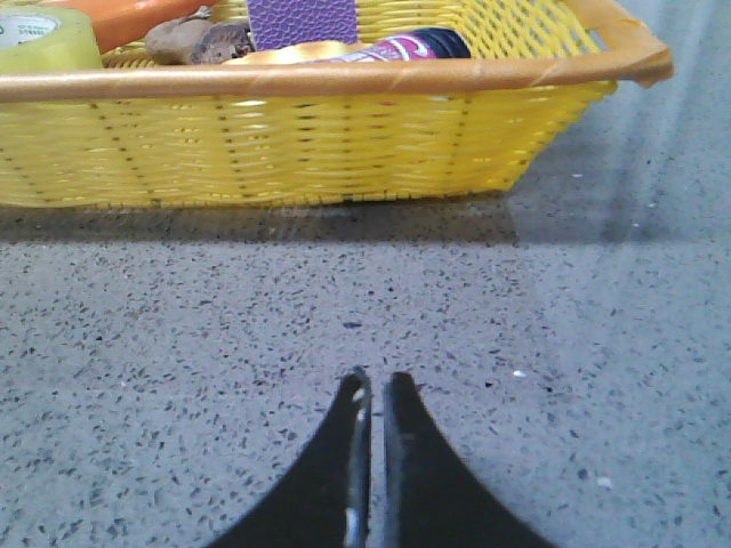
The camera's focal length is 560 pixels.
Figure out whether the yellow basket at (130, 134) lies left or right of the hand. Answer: left
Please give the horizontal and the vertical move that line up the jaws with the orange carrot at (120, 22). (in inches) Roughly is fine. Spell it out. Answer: left six inches and up three inches
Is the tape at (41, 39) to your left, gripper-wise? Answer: yes
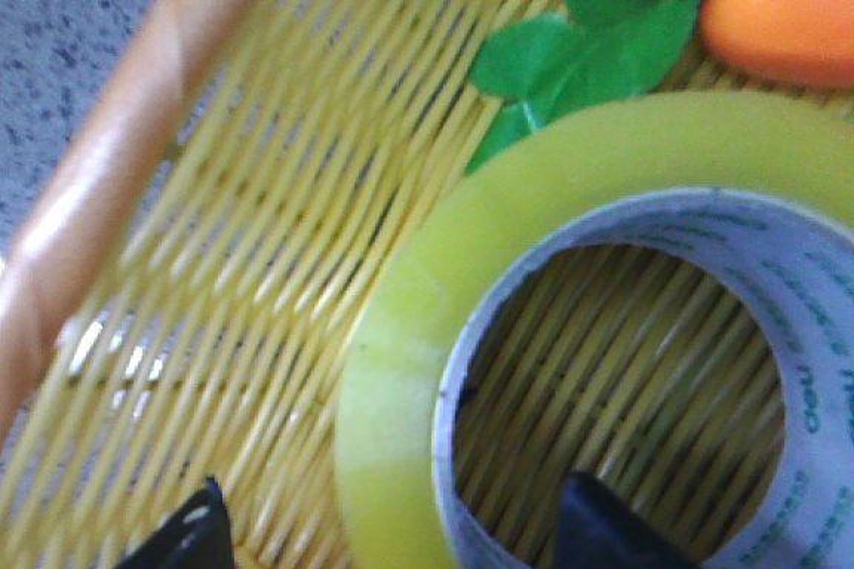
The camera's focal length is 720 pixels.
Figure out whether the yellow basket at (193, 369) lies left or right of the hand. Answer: left
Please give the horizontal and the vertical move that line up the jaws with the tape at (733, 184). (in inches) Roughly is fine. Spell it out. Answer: right two inches and up two inches
